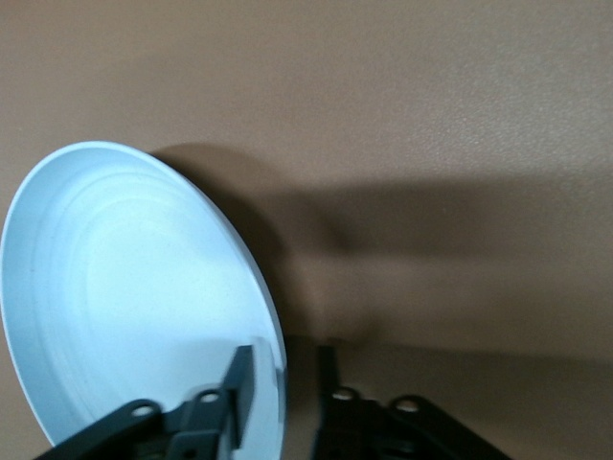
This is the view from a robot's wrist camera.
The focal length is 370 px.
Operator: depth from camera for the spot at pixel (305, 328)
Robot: The spot at pixel (305, 328) sits about 0.173 m away.
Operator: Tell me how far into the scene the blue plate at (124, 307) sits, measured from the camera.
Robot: About 0.212 m.
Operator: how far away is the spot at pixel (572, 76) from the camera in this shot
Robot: 0.120 m or so.
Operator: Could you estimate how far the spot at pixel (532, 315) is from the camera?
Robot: It's 0.135 m away.
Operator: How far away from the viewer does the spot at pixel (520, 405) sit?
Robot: The spot at pixel (520, 405) sits about 0.141 m away.
